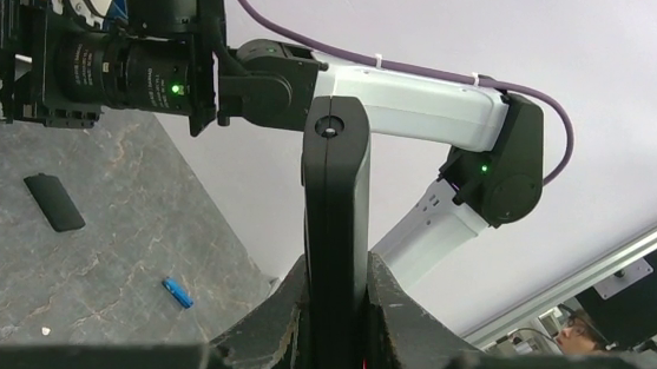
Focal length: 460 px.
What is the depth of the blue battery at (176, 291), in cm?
52.1
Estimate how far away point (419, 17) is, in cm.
78.4
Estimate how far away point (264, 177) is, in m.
0.820
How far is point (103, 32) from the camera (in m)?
0.362
